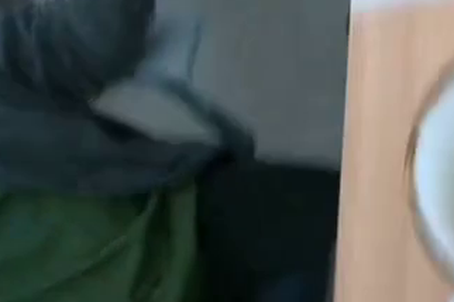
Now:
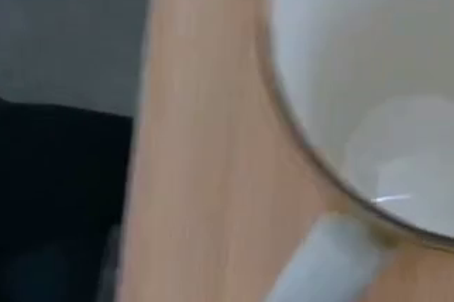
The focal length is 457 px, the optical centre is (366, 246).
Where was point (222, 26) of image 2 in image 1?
[391, 129]
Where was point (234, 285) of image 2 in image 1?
out of view
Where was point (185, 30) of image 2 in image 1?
[366, 136]
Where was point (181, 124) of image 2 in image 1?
[365, 205]
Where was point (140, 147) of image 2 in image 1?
[339, 223]
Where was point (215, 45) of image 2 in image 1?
[386, 145]
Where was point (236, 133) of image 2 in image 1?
[404, 208]
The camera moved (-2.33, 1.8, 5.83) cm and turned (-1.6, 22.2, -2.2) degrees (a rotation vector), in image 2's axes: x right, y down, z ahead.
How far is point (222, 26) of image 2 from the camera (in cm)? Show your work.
In image 1: (391, 129)
Lens distortion: small
Corrected for the turn = (391, 129) rotated by (1.6, -22.2, 2.2) degrees = (213, 106)
Shift in y = 106 - 26 = 80 px
Pixels from centre = 106 - 246 = -140 px
Depth = (focal length * move down - pixels from centre * move ahead) / shift = (457 * 1.8 - (-140) * 5.83) / 80 = (822.6 - (-816.2)) / 80 = 1638.8 / 80 = 20.5 cm
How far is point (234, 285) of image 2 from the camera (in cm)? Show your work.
In image 1: out of view, so can't triangulate
Depth by eye: about 18.9 cm
